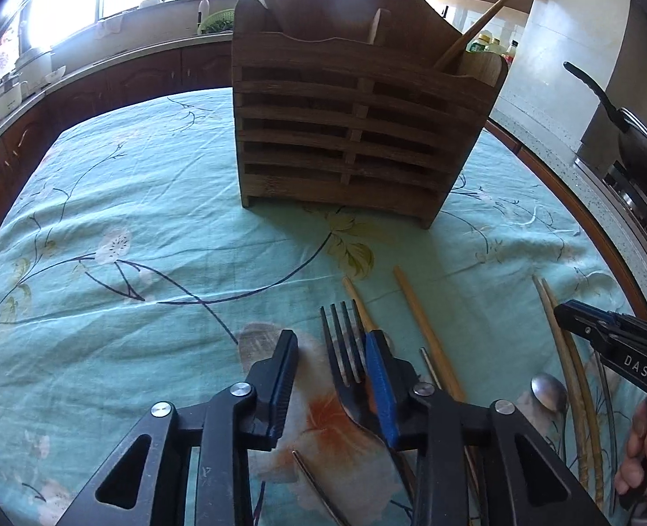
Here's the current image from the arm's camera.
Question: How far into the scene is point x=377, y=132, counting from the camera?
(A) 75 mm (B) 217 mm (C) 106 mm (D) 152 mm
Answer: (D) 152 mm

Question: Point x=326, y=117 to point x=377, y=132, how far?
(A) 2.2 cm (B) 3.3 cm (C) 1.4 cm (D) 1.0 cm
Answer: (B) 3.3 cm

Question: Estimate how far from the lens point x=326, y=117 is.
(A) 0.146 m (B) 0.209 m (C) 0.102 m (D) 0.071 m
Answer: (A) 0.146 m

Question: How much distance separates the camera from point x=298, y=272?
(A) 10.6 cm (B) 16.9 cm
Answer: (B) 16.9 cm

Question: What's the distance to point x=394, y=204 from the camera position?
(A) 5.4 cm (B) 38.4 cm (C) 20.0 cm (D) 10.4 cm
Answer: (C) 20.0 cm

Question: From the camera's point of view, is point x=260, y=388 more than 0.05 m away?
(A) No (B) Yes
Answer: (B) Yes

